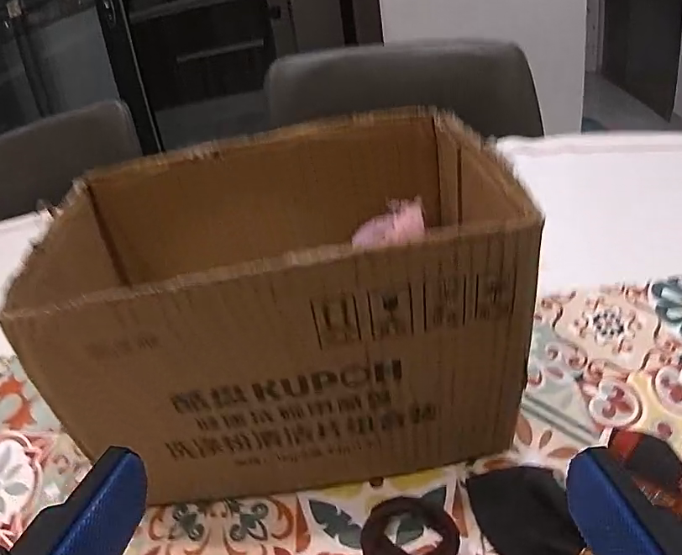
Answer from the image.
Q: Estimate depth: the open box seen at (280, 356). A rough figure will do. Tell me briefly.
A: 21 cm.
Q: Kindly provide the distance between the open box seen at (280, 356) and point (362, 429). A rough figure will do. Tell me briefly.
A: Roughly 6 cm.
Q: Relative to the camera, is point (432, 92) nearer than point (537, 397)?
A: No.
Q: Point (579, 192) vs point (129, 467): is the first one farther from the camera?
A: Yes.
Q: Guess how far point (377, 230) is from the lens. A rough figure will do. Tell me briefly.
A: Its depth is about 30 cm.
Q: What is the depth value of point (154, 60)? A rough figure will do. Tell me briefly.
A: Depth: 313 cm.
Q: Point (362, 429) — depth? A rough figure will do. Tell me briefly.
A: That's 24 cm.
